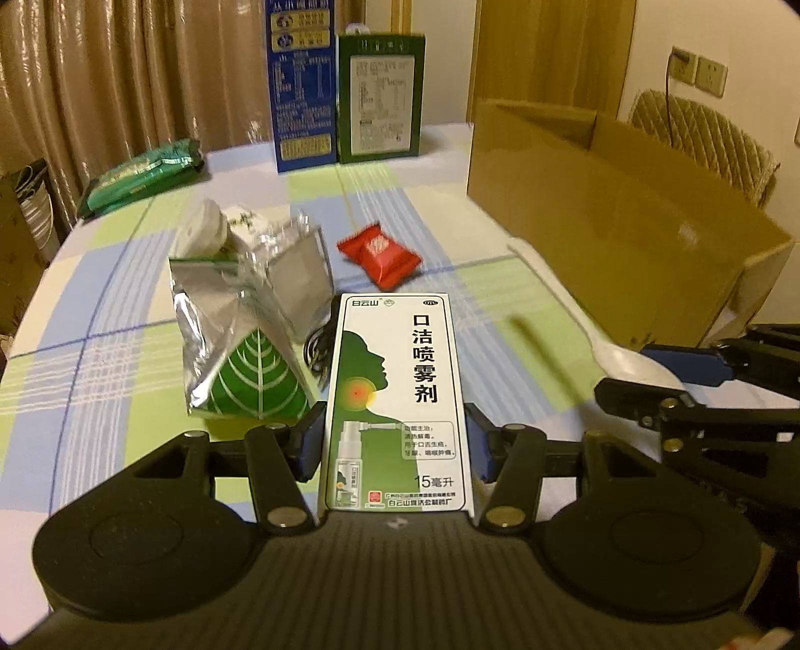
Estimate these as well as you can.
<question>Estimate the offset from the camera to the red snack packet in centimetres, expressed along x right, y down, z forward.</question>
<answer>(-0.8, -4.8, 31.0)</answer>
